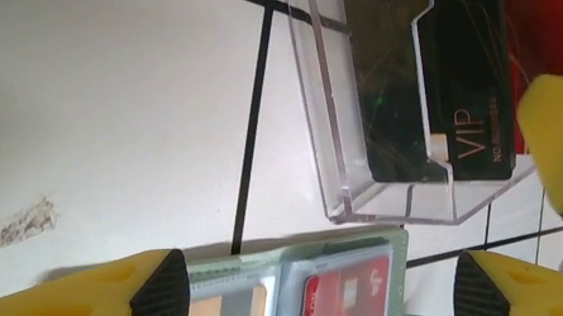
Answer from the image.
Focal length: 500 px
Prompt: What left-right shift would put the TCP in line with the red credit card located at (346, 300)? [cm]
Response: right: 1.0

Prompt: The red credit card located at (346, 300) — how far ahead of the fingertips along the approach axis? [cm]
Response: 6.5

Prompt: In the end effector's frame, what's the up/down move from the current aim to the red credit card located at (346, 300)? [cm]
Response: down: 8.3

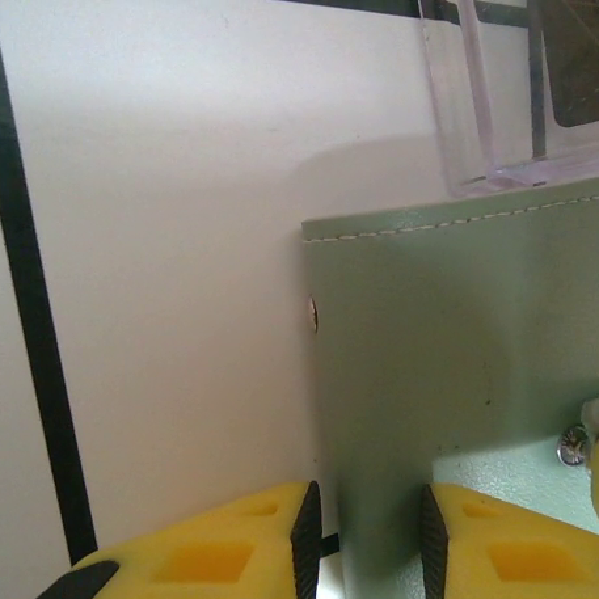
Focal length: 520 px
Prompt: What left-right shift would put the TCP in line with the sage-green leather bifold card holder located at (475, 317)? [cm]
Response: right: 1.8

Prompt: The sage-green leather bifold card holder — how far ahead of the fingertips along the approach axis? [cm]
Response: 1.2

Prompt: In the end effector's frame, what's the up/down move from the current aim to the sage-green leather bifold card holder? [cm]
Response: up: 3.2

